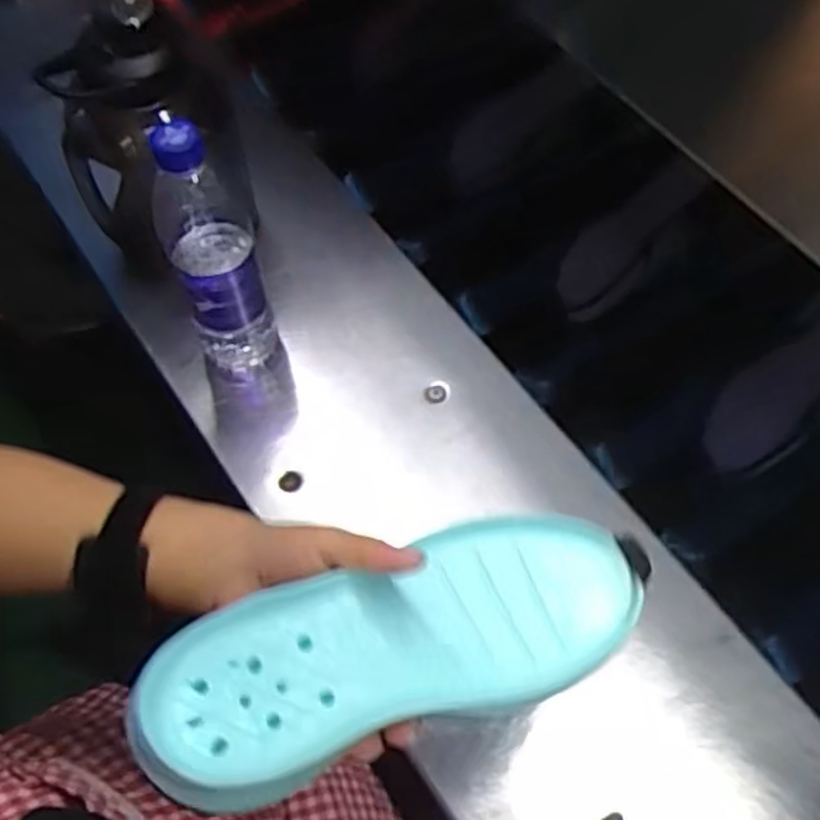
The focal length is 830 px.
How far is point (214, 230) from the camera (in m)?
0.580
